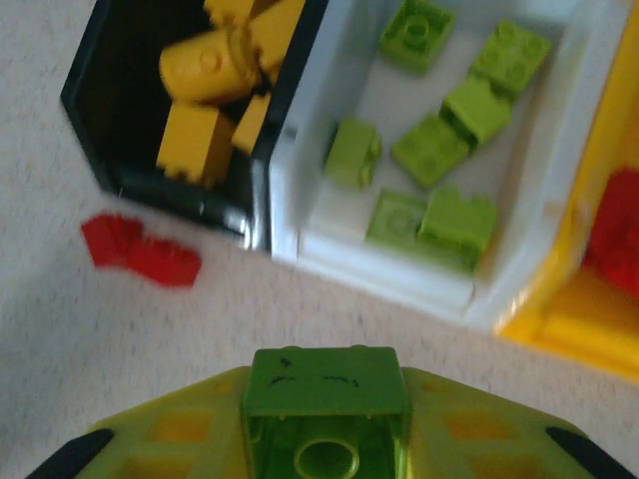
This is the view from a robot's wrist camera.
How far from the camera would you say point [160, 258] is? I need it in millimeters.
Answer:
approximately 232 mm
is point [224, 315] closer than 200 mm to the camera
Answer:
no
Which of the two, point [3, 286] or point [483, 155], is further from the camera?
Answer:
point [3, 286]
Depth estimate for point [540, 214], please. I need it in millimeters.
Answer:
approximately 151 mm
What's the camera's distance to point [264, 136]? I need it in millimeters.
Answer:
approximately 176 mm
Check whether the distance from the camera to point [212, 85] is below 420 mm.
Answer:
yes
